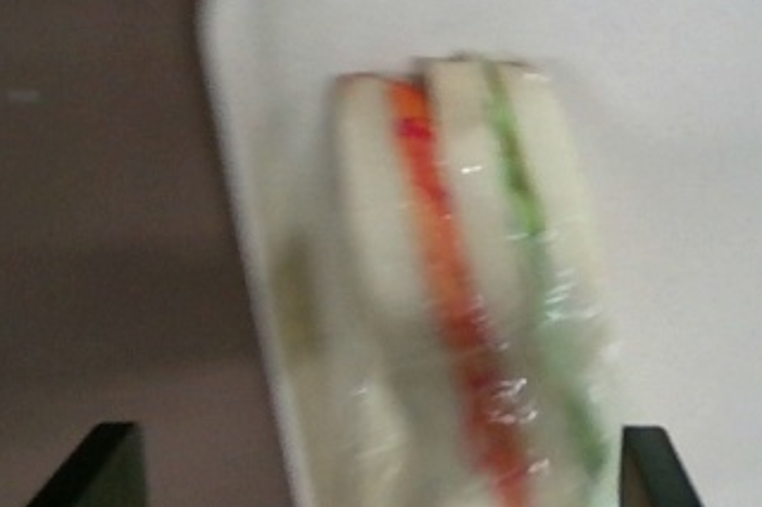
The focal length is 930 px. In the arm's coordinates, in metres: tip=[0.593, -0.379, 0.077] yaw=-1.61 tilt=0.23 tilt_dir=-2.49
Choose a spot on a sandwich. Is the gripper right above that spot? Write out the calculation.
Sandwich: pixel (477, 379)
Going straight down, the gripper lands at: (377, 366)
Error right in the picture: about 0.020 m
Error up in the picture: about -0.001 m
Picture right, in the arm's axes = (cos(yaw), sin(yaw)) = (cos(-1.61), sin(-1.61)) = (-0.039, -0.999)
Picture up, in the arm's axes = (-sin(yaw), cos(yaw)) = (0.999, -0.039)
Move = error right * picture right + error up * picture up = 0.020 * (-0.039, -0.999) + (-0.001) * (0.999, -0.039) = (-0.002, -0.020) m
New position = tip + move = (0.593, -0.379) + (-0.002, -0.020) = (0.591, -0.399) m
Distance to move = sqrt((-0.002)^2 + (-0.020)^2) = 0.02010 m
Lined up (within 0.02 m)? 0.02010 >= 0.02, so no
